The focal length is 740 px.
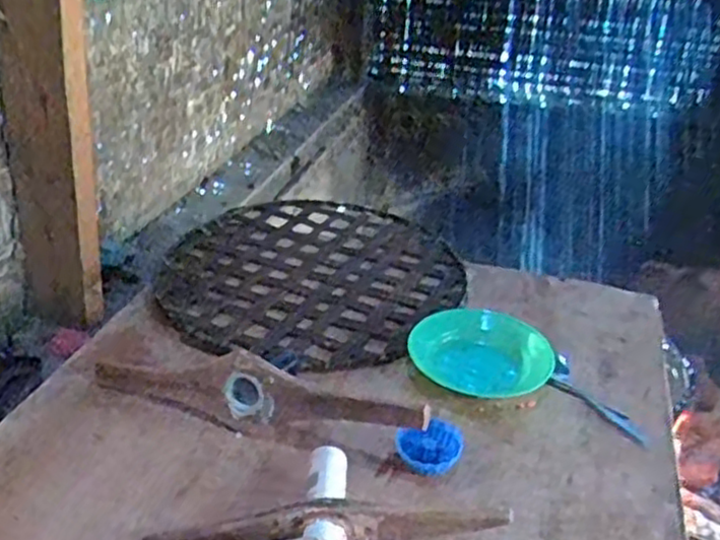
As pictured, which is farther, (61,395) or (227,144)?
(227,144)

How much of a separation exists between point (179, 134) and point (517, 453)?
2.840 ft

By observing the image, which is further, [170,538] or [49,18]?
[49,18]

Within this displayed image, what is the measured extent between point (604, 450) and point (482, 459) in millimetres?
126

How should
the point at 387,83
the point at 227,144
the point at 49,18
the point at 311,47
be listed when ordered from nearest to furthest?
the point at 49,18
the point at 227,144
the point at 311,47
the point at 387,83

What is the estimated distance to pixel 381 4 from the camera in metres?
1.948

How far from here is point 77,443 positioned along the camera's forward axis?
70.6 cm

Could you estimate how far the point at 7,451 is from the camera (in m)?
0.696

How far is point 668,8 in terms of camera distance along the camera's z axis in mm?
1970

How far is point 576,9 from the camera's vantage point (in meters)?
1.870

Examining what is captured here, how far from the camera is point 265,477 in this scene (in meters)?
0.691

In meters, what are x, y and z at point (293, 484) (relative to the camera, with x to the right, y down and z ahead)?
(-0.062, 0.201, 0.694)

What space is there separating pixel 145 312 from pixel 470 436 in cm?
42.3

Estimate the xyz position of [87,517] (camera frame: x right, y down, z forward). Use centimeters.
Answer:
(-23.8, 21.6, 64.3)

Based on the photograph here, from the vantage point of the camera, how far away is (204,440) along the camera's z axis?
725mm

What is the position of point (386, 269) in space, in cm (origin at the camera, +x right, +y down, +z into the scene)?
(3.6, -0.1, 102.2)

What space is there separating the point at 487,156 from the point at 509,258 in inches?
13.01

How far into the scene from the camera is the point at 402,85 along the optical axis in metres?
2.098

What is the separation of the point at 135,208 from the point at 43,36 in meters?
0.454

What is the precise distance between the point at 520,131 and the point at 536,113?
5.50 inches

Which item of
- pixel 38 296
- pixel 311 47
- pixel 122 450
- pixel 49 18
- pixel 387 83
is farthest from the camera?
pixel 387 83

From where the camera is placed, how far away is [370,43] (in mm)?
1994

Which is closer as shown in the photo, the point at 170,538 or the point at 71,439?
the point at 170,538
